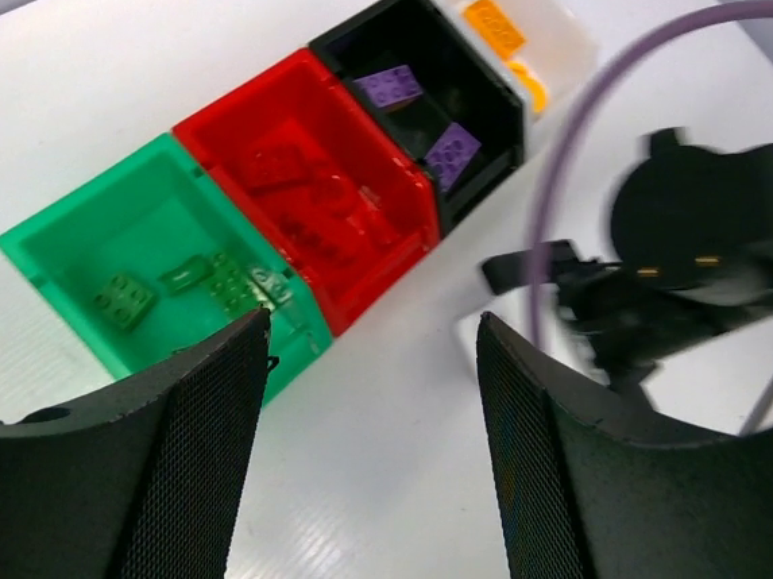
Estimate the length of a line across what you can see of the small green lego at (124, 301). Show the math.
Physical size: about 3.3 cm
Endpoints: (106, 286), (143, 317)
Apparent size = sqrt((143 - 106)^2 + (317 - 286)^2) = 48 px
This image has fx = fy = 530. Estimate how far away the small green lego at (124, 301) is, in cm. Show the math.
Distance from the camera = focal length * physical size / apparent size = 530 * 3.3 / 48 = 36.4 cm
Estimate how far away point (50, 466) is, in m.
0.06
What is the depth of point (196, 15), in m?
0.46
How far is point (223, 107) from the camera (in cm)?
35.9
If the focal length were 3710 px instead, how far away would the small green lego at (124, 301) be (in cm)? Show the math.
Distance from the camera = focal length * physical size / apparent size = 3710 * 3.3 / 48 = 255.1 cm
